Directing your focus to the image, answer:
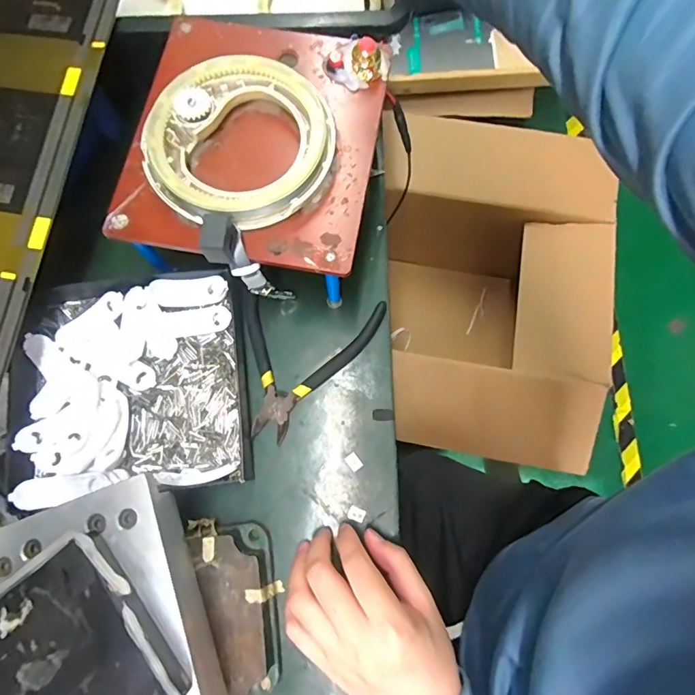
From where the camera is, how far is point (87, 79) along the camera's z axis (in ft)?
1.157

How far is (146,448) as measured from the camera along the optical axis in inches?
13.92

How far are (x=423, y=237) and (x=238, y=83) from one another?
31.51 inches

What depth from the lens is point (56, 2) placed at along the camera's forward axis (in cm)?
36.9

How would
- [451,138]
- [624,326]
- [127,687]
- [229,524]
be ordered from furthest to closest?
[624,326]
[451,138]
[229,524]
[127,687]

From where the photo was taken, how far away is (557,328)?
33.42 inches

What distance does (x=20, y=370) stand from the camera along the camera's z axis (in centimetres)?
35.0

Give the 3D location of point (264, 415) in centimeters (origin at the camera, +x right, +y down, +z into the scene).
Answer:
(-6.9, 5.7, 36.4)

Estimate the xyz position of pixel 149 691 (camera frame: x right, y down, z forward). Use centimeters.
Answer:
(-10.1, 17.6, 22.3)

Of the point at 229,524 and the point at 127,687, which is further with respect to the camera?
the point at 229,524

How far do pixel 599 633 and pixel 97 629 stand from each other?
0.934 ft

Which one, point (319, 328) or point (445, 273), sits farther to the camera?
point (445, 273)

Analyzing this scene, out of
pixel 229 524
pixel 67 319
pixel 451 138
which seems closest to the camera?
pixel 229 524

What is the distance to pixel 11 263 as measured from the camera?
0.326 meters

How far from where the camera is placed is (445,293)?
3.857ft

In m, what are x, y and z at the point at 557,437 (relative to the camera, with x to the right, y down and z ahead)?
(0.397, 0.171, 0.824)

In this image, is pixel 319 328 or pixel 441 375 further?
pixel 441 375

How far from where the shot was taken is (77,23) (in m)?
0.366

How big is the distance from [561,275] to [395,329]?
0.449 metres

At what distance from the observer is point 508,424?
82.7 cm

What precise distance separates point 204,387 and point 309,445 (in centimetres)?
10.1

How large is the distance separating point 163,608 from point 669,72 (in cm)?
38.8

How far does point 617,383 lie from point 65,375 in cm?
120.6
